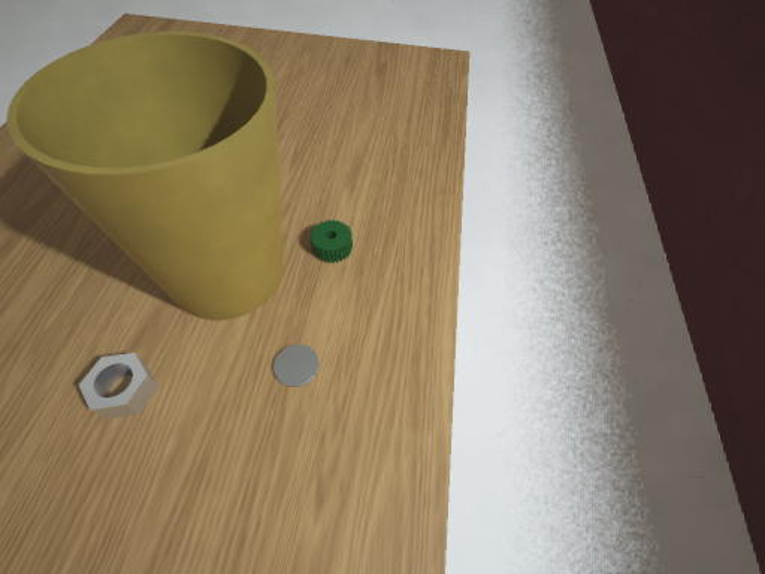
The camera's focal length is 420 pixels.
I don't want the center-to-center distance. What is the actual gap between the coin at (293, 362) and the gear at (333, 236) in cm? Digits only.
6

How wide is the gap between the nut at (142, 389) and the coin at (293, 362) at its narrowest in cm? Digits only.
6

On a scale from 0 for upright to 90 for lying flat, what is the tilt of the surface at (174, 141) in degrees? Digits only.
7

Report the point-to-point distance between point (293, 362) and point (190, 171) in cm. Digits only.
11

